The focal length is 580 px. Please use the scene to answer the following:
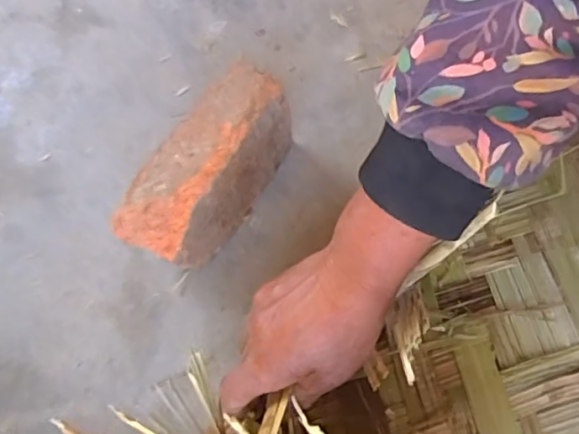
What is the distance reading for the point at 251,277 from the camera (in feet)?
1.636

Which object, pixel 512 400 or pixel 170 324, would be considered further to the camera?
pixel 170 324

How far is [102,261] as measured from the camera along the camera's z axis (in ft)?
1.726

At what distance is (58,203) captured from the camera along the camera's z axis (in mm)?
551

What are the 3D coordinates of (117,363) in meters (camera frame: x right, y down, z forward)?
(-0.138, 0.119, 0.484)

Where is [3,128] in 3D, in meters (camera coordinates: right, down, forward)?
(-0.281, -0.088, 0.598)

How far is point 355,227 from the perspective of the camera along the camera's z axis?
0.330 m

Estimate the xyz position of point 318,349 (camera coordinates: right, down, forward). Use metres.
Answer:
(0.017, 0.076, 0.332)

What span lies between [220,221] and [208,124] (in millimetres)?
87

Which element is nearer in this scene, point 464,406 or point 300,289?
point 300,289

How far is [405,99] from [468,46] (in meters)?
0.041

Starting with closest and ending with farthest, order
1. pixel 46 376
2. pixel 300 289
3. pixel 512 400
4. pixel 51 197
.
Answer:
1. pixel 300 289
2. pixel 512 400
3. pixel 46 376
4. pixel 51 197

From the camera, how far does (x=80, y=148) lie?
1.864 feet

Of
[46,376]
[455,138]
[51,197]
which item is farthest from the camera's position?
[51,197]

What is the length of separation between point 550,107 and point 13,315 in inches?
17.91

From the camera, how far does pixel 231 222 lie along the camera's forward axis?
49.7 cm

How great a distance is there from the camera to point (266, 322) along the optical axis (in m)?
0.350

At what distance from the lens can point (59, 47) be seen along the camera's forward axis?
62.4 centimetres

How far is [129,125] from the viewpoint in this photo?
57.3 cm

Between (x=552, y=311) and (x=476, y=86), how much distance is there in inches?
9.60

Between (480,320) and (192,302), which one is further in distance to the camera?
(192,302)

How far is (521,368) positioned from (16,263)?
0.435m

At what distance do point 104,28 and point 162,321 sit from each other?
328 millimetres
